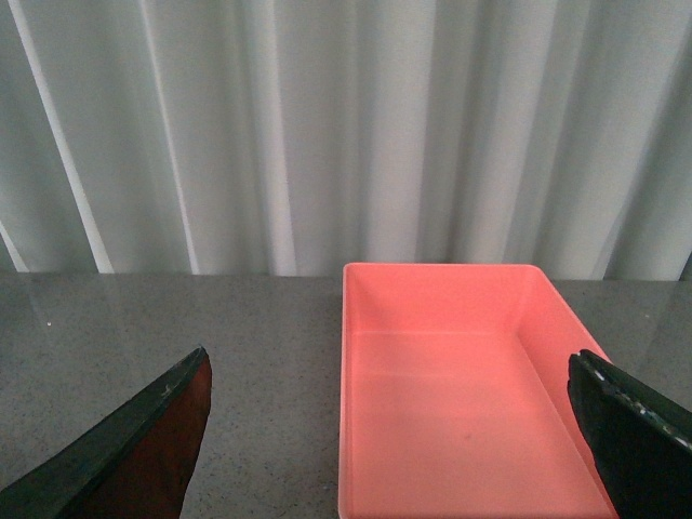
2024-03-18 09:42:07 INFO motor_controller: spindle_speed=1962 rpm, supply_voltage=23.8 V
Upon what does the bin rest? The bin rests on a grey tabletop or similar flat surface.
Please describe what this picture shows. The picture shows an empty, coral-pink rectangular bin on a grey speckled surface in front of a pale curtain, with two dark gripper fingers at the lower edges.
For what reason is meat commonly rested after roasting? Meat is commonly rested after roasting so that it retains more of its juices when it is carved.
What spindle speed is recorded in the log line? The recorded spindle speed is 1962 rpm.
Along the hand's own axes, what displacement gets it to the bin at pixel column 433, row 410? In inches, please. right: 3.4 in, down: 11.8 in and forward: 9.8 in
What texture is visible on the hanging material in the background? The hanging material has vertical folds.
